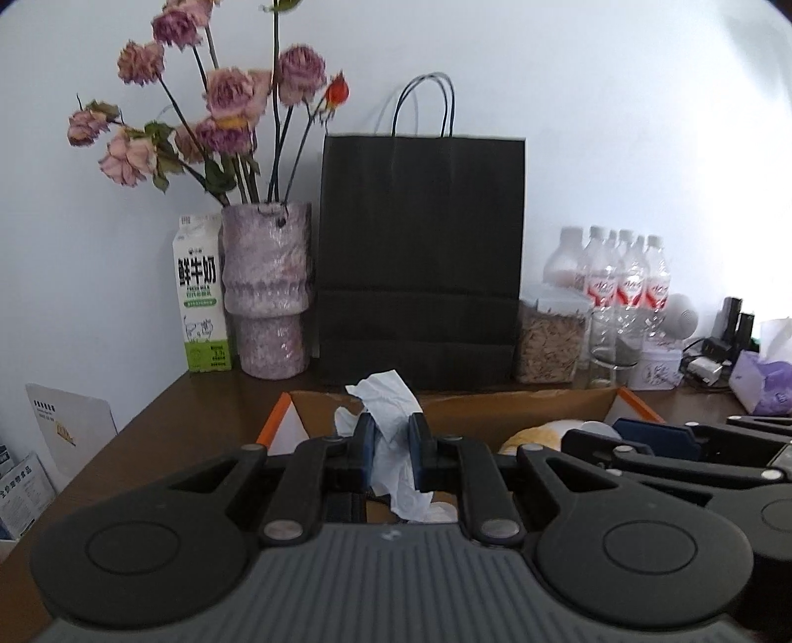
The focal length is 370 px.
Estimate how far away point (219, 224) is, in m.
0.479
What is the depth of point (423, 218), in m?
0.439
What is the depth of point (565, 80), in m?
0.451
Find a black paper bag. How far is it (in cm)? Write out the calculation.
Position in the image: (421, 222)
Edges: (319, 256), (520, 267)
Size in pixels = sqrt((520 - 319)^2 + (267 - 256)^2) = 201 px
Real size ≈ 25.2 cm
Depth = focal length * real size / size in pixels = 370 * 25.2 / 201 = 46.4 cm
